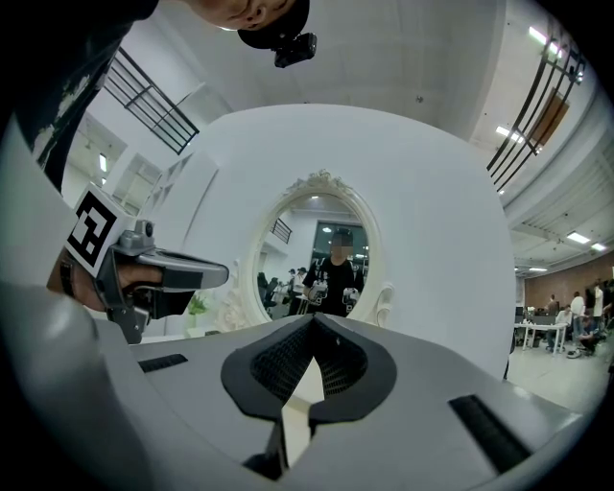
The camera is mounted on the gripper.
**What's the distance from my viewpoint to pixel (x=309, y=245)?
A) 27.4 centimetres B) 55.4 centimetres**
B) 55.4 centimetres

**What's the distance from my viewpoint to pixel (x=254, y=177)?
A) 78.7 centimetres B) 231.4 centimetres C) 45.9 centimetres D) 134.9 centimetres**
A) 78.7 centimetres

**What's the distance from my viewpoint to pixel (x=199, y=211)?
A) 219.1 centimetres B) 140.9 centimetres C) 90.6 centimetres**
C) 90.6 centimetres

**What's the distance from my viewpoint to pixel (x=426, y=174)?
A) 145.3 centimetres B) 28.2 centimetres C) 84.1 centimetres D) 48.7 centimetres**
D) 48.7 centimetres

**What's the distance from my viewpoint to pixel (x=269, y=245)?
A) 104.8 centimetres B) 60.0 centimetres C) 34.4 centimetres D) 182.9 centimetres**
B) 60.0 centimetres

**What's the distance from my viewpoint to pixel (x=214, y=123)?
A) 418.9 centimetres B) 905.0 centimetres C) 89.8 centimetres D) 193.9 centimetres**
D) 193.9 centimetres

